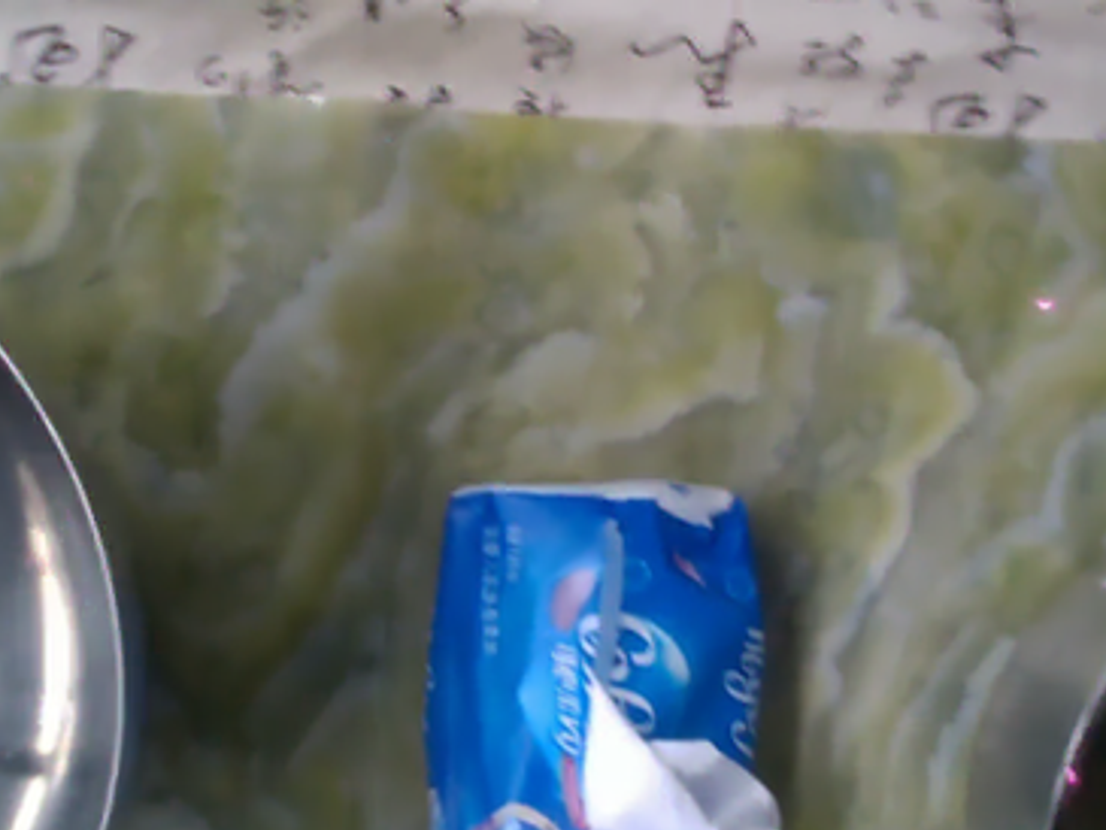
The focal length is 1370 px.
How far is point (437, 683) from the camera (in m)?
0.44
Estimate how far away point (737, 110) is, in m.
0.47
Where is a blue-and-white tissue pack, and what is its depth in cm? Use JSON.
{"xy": [601, 634], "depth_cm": 42.6}
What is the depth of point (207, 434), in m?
0.46
